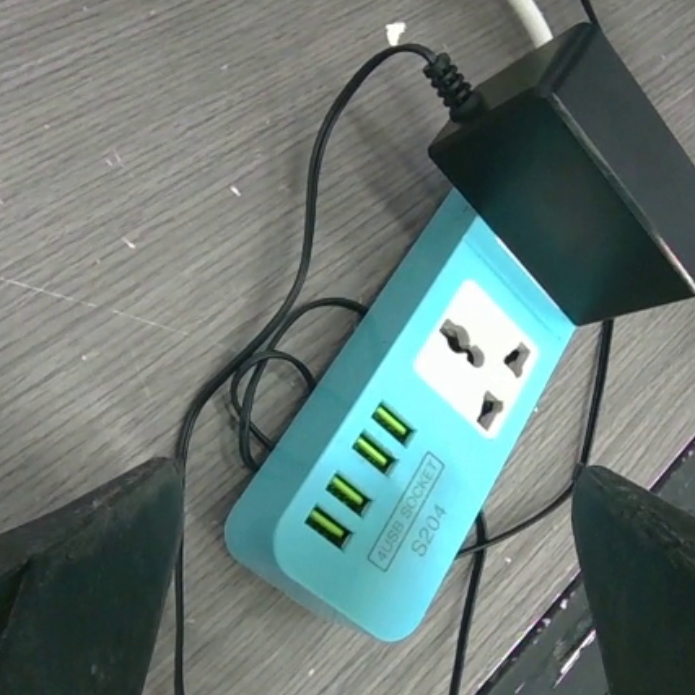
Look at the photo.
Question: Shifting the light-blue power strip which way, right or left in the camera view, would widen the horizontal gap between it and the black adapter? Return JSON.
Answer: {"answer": "left"}

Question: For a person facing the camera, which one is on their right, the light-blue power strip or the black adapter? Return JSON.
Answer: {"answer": "the light-blue power strip"}

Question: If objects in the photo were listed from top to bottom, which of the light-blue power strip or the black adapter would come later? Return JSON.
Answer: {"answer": "the light-blue power strip"}

